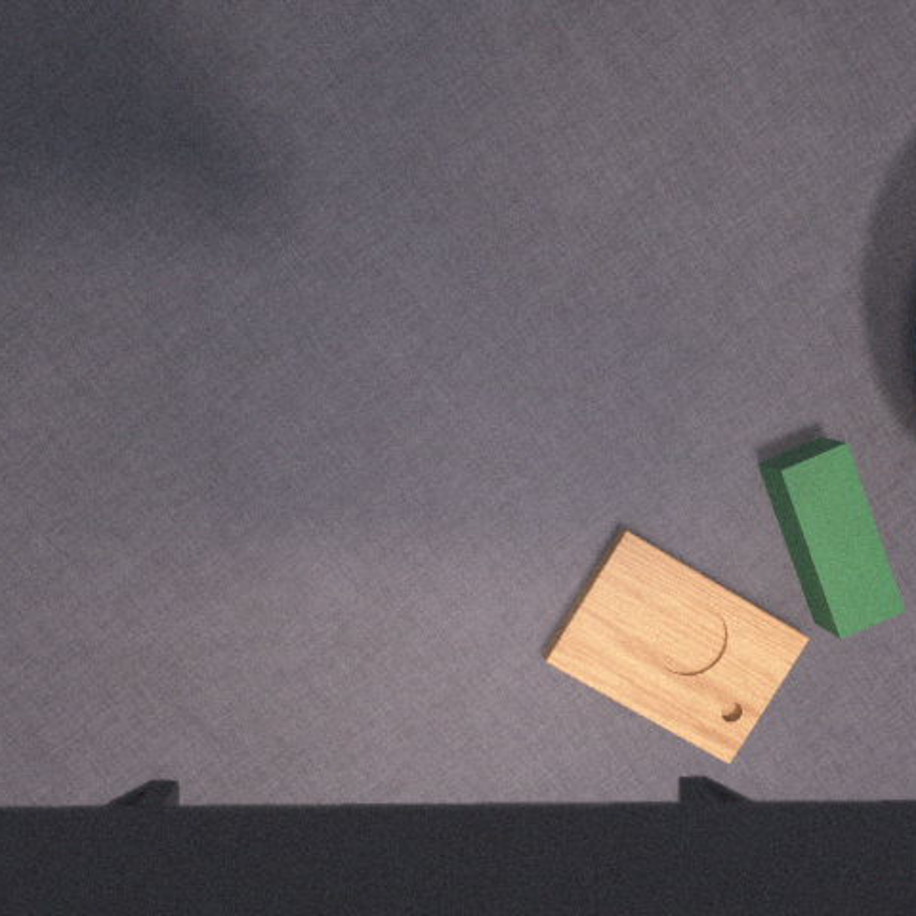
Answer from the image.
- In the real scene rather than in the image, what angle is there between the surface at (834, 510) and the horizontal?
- about 0 deg
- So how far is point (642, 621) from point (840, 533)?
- about 3.9 in
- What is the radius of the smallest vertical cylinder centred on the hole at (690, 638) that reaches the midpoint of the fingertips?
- about 6.2 in
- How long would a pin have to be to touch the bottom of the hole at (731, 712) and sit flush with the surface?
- about 0.3 in
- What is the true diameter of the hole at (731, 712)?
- about 0.4 in
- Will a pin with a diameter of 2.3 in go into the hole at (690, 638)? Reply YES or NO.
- NO
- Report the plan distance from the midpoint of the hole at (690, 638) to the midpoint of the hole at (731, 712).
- about 1.7 in
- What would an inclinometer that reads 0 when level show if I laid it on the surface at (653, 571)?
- about 0 deg
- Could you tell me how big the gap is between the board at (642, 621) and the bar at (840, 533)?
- about 0.3 in
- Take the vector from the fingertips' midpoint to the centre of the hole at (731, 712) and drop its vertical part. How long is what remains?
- about 7.7 in
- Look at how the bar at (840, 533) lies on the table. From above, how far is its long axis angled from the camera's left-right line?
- about 68 deg
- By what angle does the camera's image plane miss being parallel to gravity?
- about 81 deg
